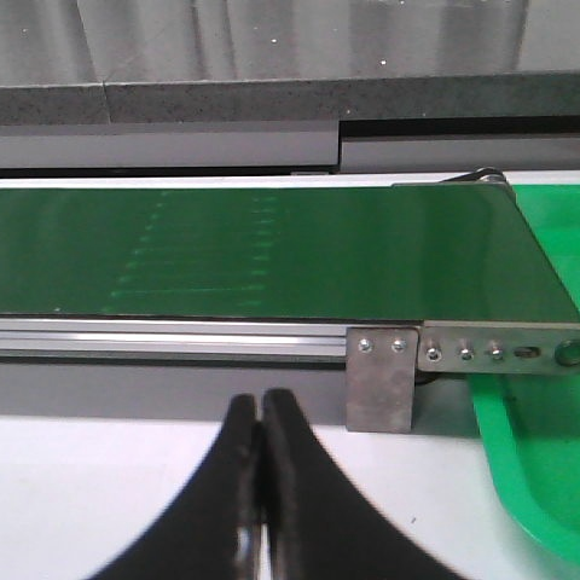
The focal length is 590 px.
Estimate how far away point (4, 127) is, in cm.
61.3
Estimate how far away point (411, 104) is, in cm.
54.7
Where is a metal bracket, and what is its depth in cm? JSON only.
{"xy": [380, 353], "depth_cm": 28.7}
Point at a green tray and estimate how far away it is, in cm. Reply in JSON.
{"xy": [566, 440], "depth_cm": 30.0}
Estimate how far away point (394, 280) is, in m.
0.31
